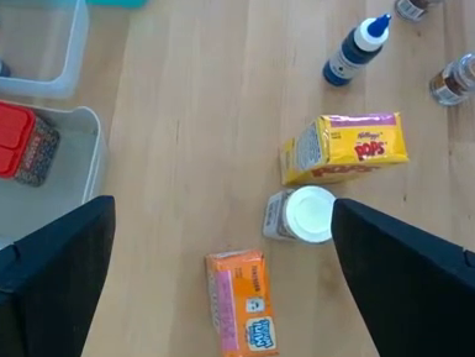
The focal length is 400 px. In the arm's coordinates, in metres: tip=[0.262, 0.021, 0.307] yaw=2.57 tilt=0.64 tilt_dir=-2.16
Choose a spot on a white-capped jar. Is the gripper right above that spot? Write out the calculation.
White-capped jar: pixel (297, 220)
Where the gripper would land: (193, 251)
Offset right in the image ≈ 0.081 m
Offset up in the image ≈ 0.021 m
Image right, in the arm's axes = (cos(yaw), sin(yaw)) = (cos(2.57), sin(2.57)) = (-0.841, 0.541)
Image up, in the arm's axes = (-sin(yaw), cos(yaw)) = (-0.541, -0.841)
Move = offset right × image right + offset up × image up = 0.081 × (-0.841, 0.541) + 0.021 × (-0.541, -0.841) = (-0.079, 0.026) m
Goal = tip + move = (0.262, 0.021) + (-0.079, 0.026) = (0.183, 0.047) m
Length of the move = √((-0.079)² + 0.026²) = 0.083 m
Lined up (within 0.02 m)? 0.083 ≥ 0.02, so no
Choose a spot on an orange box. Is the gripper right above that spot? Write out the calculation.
Orange box: pixel (243, 319)
Where the gripper would land: (193, 251)
Offset right in the image ≈ 0.032 m
Offset up in the image ≈ -0.050 m
Image right, in the arm's axes = (cos(yaw), sin(yaw)) = (cos(2.57), sin(2.57)) = (-0.841, 0.541)
Image up, in the arm's axes = (-sin(yaw), cos(yaw)) = (-0.541, -0.841)
Move = offset right × image right + offset up × image up = 0.032 × (-0.841, 0.541) + (-0.050) × (-0.541, -0.841) = (0.000, 0.059) m
Goal = tip + move = (0.262, 0.021) + (0.000, 0.059) = (0.262, 0.080) m
Length of the move = √(0.000² + 0.059²) = 0.059 m
Lined up (within 0.02 m)? 0.059 ≥ 0.02, so no
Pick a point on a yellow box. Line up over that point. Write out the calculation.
Yellow box: pixel (347, 146)
Where the gripper would land: (193, 251)
Offset right in the image ≈ 0.118 m
Offset up in the image ≈ 0.075 m
Image right, in the arm's axes = (cos(yaw), sin(yaw)) = (cos(2.57), sin(2.57)) = (-0.841, 0.541)
Image up, in the arm's axes = (-sin(yaw), cos(yaw)) = (-0.541, -0.841)
Move = offset right × image right + offset up × image up = 0.118 × (-0.841, 0.541) + 0.075 × (-0.541, -0.841) = (-0.140, 0.001) m
Goal = tip + move = (0.262, 0.021) + (-0.140, 0.001) = (0.122, 0.022) m
Length of the move = √((-0.140)² + 0.001²) = 0.140 m
Lined up to begin with (within 0.02 m)? 0.140 ≥ 0.02, so no
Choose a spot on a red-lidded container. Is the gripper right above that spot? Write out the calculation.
Red-lidded container: pixel (12, 148)
Where the gripper would land: (193, 251)
Offset right in the image ≈ -0.162 m
Offset up in the image ≈ 0.086 m
Image right, in the arm's axes = (cos(yaw), sin(yaw)) = (cos(2.57), sin(2.57)) = (-0.841, 0.541)
Image up, in the arm's axes = (-sin(yaw), cos(yaw)) = (-0.541, -0.841)
Move = offset right × image right + offset up × image up = -0.162 × (-0.841, 0.541) + 0.086 × (-0.541, -0.841) = (0.090, -0.160) m
Goal = tip + move = (0.262, 0.021) + (0.090, -0.160) = (0.352, -0.139) m
Length of the move = √(0.090² + (-0.160)²) = 0.184 m
Lined up (within 0.02 m)? 0.184 ≥ 0.02, so no
